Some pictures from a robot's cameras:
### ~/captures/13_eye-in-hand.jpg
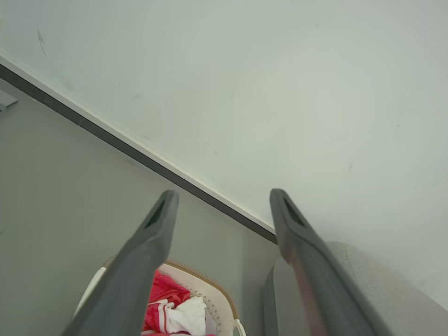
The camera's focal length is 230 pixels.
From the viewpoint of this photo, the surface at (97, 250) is 50.4 centimeters away.
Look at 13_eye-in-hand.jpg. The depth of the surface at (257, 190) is 80.9 centimeters.
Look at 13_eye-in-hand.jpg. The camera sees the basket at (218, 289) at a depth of 47.6 centimeters.
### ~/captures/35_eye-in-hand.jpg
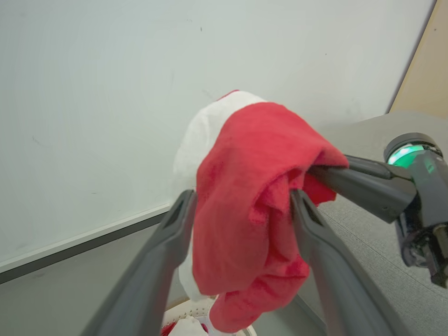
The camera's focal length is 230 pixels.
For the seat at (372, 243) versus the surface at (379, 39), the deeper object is the surface at (379, 39).
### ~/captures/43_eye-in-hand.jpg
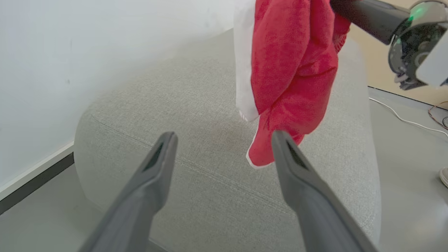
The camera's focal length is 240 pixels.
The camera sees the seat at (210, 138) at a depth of 38.0 centimeters.
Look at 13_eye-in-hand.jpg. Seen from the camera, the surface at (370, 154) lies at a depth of 69.1 centimeters.
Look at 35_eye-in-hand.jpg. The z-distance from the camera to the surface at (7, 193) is 52.2 centimeters.
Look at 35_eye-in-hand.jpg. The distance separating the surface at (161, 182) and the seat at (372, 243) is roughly 60.2 centimeters.
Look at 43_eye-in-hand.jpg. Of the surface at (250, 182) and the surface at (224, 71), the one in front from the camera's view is the surface at (250, 182).
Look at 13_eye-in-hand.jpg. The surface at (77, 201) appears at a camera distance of 54.6 centimeters.
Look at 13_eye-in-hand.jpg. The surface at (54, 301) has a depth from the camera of 39.7 centimeters.
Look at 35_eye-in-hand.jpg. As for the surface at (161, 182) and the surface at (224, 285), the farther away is the surface at (161, 182).
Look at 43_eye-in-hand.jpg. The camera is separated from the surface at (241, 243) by 34.2 centimeters.
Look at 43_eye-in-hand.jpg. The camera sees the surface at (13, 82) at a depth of 49.0 centimeters.
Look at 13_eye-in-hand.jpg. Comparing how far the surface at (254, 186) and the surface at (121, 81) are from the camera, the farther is the surface at (254, 186).
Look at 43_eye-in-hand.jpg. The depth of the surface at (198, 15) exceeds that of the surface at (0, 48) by 61.8 centimeters.
